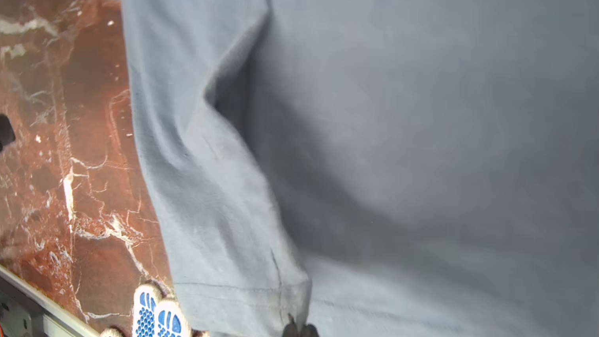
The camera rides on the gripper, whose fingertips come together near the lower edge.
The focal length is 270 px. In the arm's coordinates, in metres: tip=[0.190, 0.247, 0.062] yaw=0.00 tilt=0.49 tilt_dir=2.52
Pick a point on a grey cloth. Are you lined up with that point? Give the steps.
Grey cloth: at (384, 102)
Going straight down, the gripper lands at: (328, 276)
Gap right in the image ~ 0.021 m
Gap up in the image ~ 0.078 m
Image right, in the arm's axes = (cos(yaw), sin(yaw)) = (cos(0.00), sin(0.00)) = (1.000, 0.000)
Image up, in the arm's axes = (-sin(yaw), cos(yaw)) = (0.000, 1.000)
Move = gap right * image right + gap up * image up = 0.021 * (1.000, 0.000) + 0.078 * (0.000, 1.000) = (0.021, 0.078) m
Goal = tip + move = (0.190, 0.247) + (0.021, 0.078) = (0.211, 0.325) m
Length of the move = sqrt(0.021**2 + 0.078**2) = 0.081 m
Lined up (within 0.02 m)? 0.081 >= 0.02, so no
